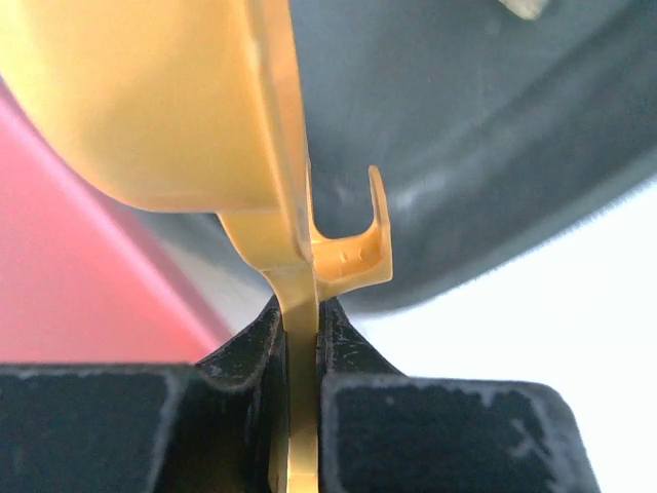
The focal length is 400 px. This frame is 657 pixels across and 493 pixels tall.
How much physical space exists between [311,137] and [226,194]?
135 millimetres

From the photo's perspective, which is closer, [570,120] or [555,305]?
[570,120]

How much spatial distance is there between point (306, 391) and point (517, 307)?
0.492 ft

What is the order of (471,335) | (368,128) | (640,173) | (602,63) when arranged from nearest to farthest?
(640,173), (602,63), (368,128), (471,335)

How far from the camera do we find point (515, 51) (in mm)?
156

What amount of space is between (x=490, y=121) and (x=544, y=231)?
0.217ft

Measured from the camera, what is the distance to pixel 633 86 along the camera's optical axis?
14.8 cm

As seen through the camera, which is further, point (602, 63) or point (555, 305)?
point (555, 305)

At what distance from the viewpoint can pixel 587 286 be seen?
7.55 inches

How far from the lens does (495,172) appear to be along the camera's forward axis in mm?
174

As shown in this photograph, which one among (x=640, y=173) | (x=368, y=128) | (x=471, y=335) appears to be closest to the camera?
(x=640, y=173)

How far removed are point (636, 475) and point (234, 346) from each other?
27.0 cm

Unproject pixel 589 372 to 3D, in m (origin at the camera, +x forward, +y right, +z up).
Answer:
(0.212, 0.140, -0.066)

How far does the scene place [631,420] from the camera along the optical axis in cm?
21.7

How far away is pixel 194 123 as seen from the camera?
6.1 cm

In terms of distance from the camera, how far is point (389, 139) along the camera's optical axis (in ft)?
0.612

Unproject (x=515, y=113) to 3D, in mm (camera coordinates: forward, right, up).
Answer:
(165, 78, 56)

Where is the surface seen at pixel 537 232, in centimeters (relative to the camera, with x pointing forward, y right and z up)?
(12.6, 6.6, 0.5)

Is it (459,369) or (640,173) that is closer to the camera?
(640,173)

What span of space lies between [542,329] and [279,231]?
0.596 feet

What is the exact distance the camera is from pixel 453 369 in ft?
0.783

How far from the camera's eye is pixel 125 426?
0.033 m

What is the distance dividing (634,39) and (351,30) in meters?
0.105
